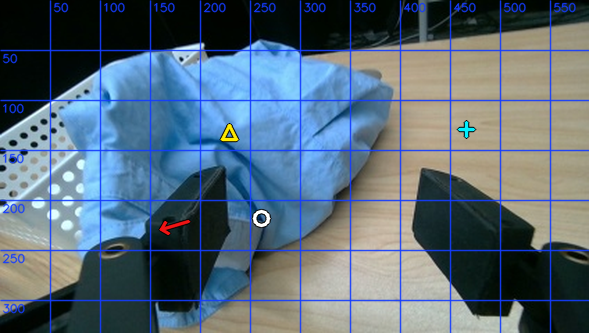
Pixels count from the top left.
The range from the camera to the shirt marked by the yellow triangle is 18.5 cm.
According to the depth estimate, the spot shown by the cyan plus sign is 25.6 cm from the camera.
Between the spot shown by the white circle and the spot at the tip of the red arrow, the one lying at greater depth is the spot shown by the white circle.
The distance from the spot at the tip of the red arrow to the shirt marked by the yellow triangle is 12.5 cm.
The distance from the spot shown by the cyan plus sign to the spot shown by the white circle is 18.8 cm.
